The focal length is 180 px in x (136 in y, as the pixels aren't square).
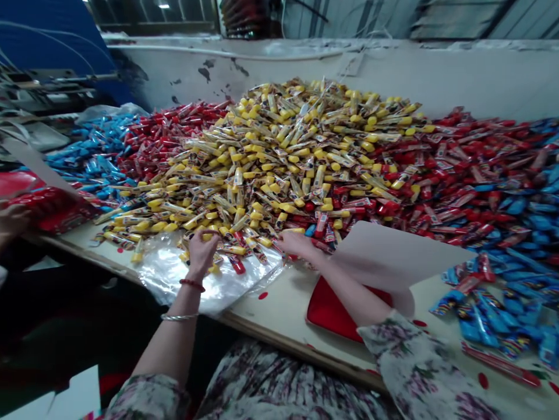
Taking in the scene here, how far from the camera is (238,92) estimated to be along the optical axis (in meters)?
1.042

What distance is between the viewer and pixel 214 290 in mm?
462

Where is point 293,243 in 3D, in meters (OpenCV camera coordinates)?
(0.031, 0.101, 0.420)

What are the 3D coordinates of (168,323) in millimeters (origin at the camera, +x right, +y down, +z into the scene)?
(-185, 248, 292)

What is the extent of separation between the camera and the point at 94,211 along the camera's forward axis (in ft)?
2.174

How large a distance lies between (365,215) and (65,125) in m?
1.862

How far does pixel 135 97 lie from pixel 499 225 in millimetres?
2157

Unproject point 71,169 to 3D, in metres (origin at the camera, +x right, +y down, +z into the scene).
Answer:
(-1.031, -0.263, 0.845)

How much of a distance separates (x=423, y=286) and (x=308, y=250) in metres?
0.414

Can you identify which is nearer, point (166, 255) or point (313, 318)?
point (313, 318)

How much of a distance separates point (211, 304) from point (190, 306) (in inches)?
4.76

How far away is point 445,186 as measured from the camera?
701mm

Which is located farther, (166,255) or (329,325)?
(166,255)

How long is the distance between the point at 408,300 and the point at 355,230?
274 millimetres

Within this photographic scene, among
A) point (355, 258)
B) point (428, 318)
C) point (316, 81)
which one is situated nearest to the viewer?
point (355, 258)

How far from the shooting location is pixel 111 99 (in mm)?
1158

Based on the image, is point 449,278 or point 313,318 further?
point 449,278

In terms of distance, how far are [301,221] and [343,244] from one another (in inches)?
10.22

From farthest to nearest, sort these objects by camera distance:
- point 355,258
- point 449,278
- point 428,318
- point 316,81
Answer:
point 316,81, point 449,278, point 428,318, point 355,258

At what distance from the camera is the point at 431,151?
0.726 m

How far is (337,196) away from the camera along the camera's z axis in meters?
0.651

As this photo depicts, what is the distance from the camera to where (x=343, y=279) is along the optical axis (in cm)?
33.8

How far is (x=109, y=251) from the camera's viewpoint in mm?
546
